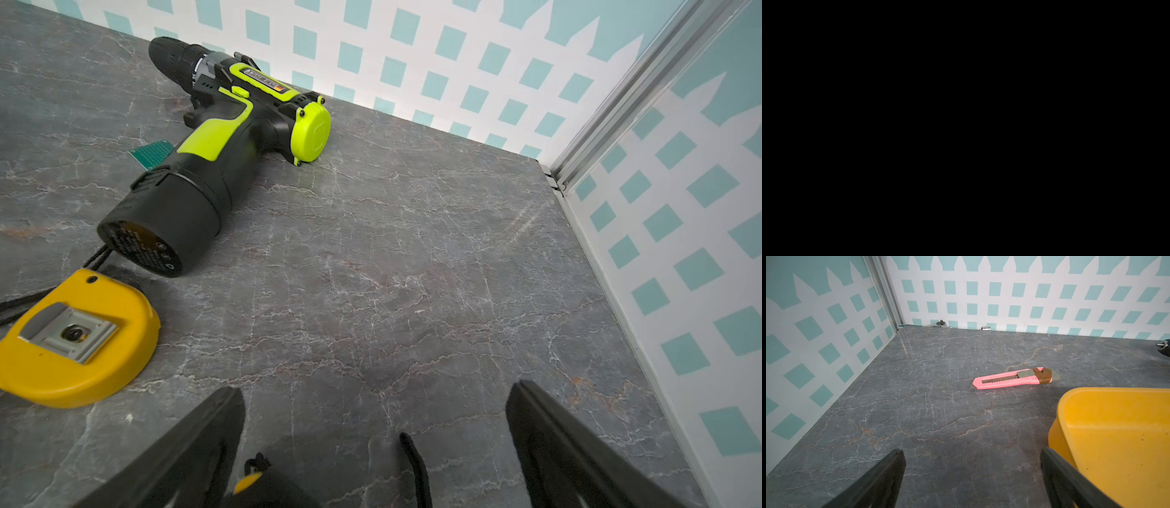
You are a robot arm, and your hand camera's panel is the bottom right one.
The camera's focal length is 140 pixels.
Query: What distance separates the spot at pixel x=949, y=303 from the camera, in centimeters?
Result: Approximately 40.8 cm.
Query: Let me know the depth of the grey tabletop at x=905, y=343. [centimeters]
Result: Roughly 36.1 cm.
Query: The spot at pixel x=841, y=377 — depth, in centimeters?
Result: It's about 30.6 cm away.
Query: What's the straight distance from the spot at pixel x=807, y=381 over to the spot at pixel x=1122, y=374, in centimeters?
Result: It comes to 58.6 cm.
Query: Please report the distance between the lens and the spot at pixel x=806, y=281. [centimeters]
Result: Roughly 23.5 cm from the viewpoint.
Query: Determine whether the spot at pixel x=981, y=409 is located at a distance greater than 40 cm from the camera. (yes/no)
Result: no
